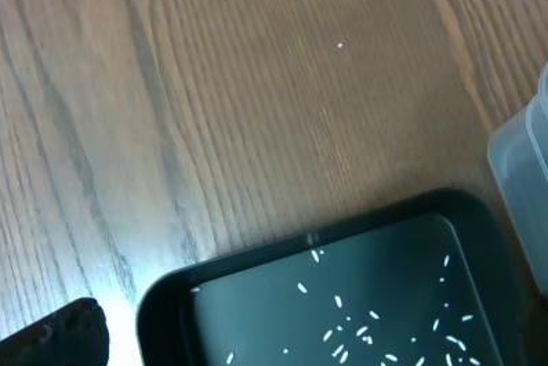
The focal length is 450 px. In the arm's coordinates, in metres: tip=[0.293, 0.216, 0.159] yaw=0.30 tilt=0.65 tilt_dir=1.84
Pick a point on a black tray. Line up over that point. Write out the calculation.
Black tray: at (229, 307)
Spot straight below the gripper: (301, 278)
Error right in the image ~ -0.042 m
Error up in the image ~ -0.016 m
Image right, in the arm's axes = (cos(yaw), sin(yaw)) = (cos(0.30), sin(0.30)) = (0.955, 0.296)
Image up, in the arm's axes = (-sin(yaw), cos(yaw)) = (-0.296, 0.955)
Move = error right * image right + error up * image up = -0.042 * (0.955, 0.296) + (-0.016) * (-0.296, 0.955) = (-0.035, -0.028) m
New position = tip + move = (0.293, 0.216) + (-0.035, -0.028) = (0.258, 0.188) m
Length of the move = sqrt((-0.035)**2 + (-0.028)**2) = 0.045 m
Already lined up (within 0.02 m)? 0.045 >= 0.02, so no
